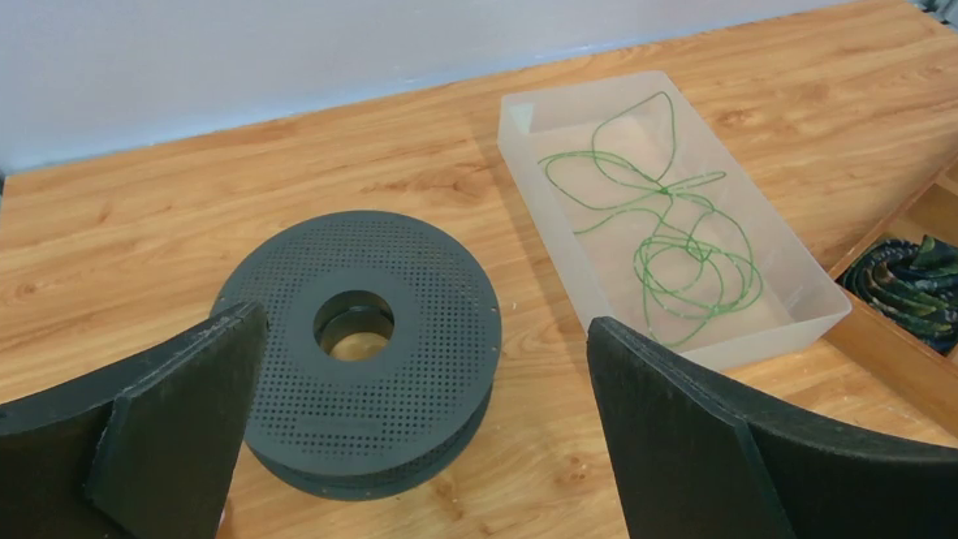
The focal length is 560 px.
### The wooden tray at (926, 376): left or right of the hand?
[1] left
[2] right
2

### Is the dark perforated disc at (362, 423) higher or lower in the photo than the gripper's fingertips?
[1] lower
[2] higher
1

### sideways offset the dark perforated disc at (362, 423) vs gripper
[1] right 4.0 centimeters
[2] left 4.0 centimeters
2

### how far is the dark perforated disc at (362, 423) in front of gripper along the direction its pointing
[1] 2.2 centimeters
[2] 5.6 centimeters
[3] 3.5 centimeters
2

